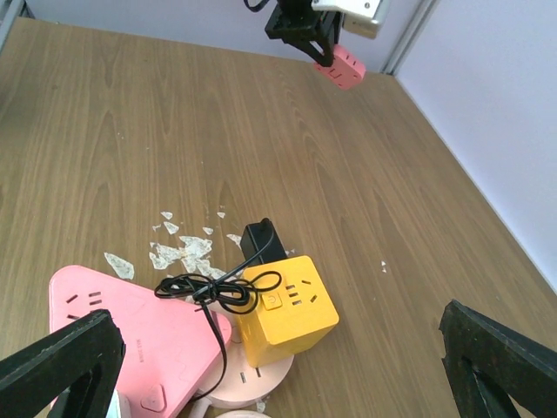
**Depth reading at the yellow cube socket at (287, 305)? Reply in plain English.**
It's about 243mm away.

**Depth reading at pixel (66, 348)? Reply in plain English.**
It's about 72mm away.

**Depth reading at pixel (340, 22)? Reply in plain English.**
It's about 421mm away.

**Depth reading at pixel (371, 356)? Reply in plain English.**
It's about 332mm away.

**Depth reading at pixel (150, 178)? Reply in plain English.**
It's about 389mm away.

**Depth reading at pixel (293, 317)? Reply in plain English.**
It's about 238mm away.

